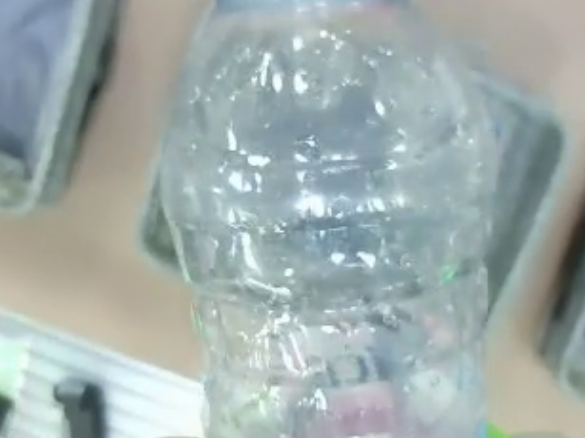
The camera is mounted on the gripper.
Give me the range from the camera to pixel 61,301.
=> Approximately 62.7 centimeters.
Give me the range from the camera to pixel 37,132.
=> Approximately 58.3 centimeters.
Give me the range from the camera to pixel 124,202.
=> Approximately 60.0 centimeters.
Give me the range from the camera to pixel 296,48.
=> Approximately 8.6 centimeters.
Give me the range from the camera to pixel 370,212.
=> Approximately 8.5 centimeters.
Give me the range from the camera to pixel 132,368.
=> Approximately 78.7 centimeters.
